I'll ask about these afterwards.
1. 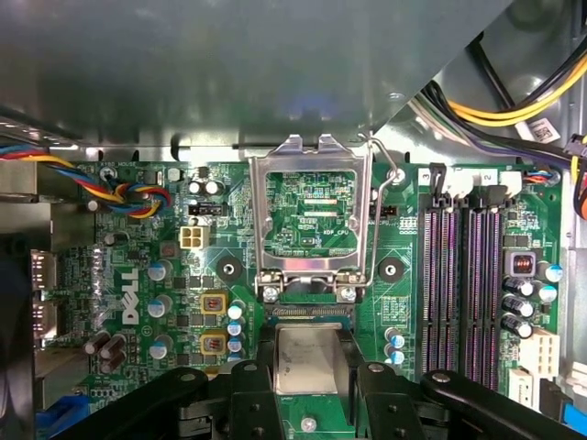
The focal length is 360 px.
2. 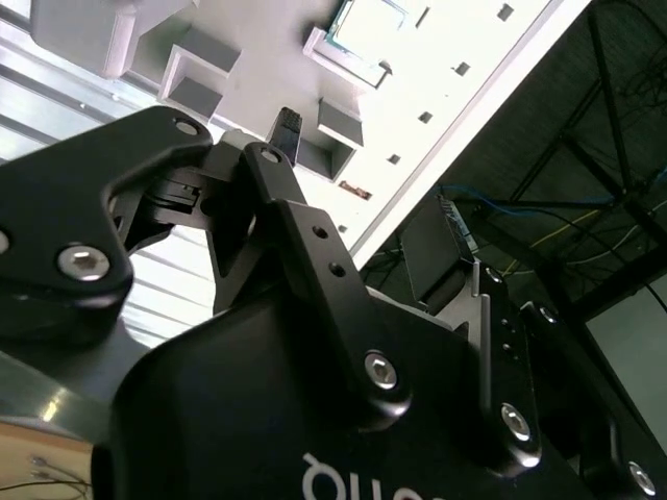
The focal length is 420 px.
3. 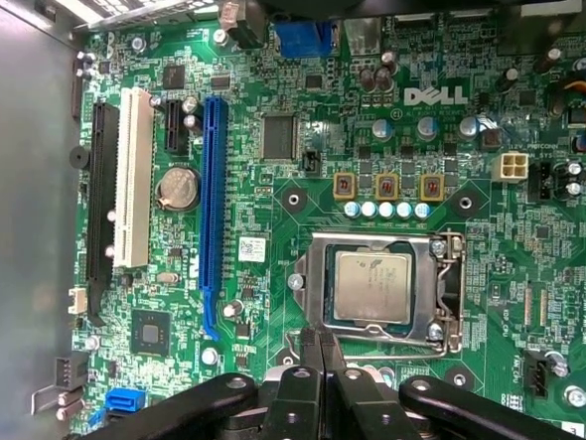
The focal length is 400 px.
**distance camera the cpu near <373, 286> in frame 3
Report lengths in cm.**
16.9 cm

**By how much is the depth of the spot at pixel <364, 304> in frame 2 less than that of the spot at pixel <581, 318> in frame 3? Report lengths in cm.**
7.4 cm

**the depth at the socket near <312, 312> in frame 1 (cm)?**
16.3 cm

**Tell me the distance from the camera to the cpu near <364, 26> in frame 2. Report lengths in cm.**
24.4 cm

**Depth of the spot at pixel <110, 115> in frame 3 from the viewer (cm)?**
20.0 cm

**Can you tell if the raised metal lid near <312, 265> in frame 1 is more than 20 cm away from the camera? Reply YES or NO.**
NO

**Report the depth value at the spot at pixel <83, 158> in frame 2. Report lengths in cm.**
7.8 cm

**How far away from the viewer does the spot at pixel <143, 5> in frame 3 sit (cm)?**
18.7 cm

